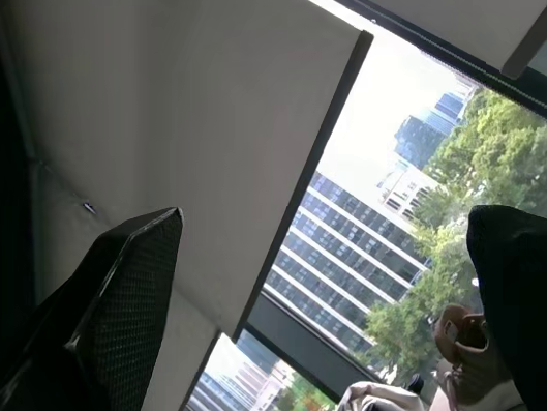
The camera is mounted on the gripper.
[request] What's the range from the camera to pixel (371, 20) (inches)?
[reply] Somewhere near 28.6 inches.
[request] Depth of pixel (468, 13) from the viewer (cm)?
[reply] 58.9 centimetres from the camera.
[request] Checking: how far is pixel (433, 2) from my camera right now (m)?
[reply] That's 0.610 metres.
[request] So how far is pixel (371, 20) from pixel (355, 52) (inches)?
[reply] Best guess: 2.8 inches.
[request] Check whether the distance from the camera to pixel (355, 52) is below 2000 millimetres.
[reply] Yes
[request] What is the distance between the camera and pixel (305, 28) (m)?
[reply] Estimated at 0.751 metres.
